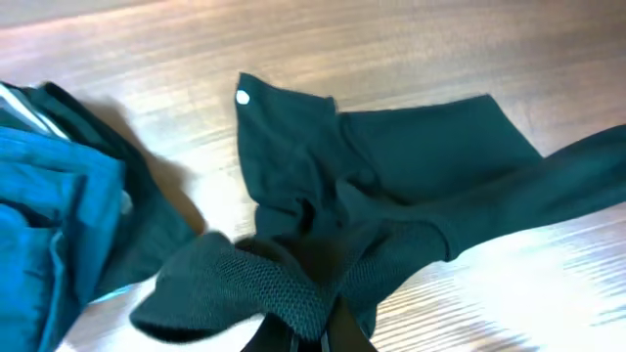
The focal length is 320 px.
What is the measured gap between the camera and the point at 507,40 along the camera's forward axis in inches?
20.47

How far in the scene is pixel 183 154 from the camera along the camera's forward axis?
449 millimetres

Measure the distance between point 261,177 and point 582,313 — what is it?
1.684 feet

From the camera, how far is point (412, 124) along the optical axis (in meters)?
0.48

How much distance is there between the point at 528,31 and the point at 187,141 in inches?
22.76

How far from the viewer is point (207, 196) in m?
0.44

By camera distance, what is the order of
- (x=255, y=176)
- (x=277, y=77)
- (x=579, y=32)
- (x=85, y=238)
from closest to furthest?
(x=85, y=238) < (x=255, y=176) < (x=277, y=77) < (x=579, y=32)

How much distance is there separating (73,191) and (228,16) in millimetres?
325

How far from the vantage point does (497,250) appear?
469 mm

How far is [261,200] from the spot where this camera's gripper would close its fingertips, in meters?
0.35

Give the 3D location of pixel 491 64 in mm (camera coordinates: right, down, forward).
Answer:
(288, -183, 511)

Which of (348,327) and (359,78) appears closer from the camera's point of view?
(348,327)

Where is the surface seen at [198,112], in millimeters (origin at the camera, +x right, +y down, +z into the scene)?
(-168, -92, 459)

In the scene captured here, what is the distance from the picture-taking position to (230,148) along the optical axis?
456 millimetres

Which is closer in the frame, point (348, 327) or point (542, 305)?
point (348, 327)

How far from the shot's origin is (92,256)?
0.34 meters

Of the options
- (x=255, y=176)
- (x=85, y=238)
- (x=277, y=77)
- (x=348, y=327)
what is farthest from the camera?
(x=277, y=77)

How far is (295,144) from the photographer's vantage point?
1.475ft

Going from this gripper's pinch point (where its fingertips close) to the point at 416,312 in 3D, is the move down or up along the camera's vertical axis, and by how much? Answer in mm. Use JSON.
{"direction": "down", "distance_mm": 158}

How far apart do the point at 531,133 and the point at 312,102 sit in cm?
35.2

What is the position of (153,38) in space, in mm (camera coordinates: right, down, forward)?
(-239, -205, 468)

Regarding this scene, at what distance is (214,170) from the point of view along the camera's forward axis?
450 millimetres

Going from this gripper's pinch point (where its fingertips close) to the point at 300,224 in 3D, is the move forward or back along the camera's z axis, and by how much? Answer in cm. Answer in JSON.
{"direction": "forward", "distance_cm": 33.7}

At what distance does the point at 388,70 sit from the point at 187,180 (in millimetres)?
343

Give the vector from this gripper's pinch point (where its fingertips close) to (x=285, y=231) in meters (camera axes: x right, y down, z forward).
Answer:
(-0.037, 0.039, 0.327)

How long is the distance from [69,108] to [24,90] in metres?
0.04

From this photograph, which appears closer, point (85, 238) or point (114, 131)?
point (85, 238)
